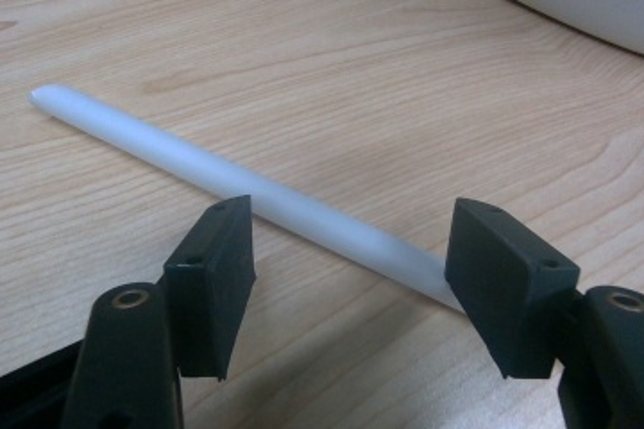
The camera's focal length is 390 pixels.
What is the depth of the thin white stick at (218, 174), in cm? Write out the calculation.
Actual size ~ 14.5 cm
Endpoints: (38, 89), (445, 282)
Size in pixels = sqrt((445 - 38)**2 + (282 - 89)**2) = 450 px
Distance = focal length * actual size / size in pixels = 390 * 14.5 / 450 = 12.6 cm
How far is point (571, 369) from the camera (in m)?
0.067
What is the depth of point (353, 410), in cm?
10.1
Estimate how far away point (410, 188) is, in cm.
13.3
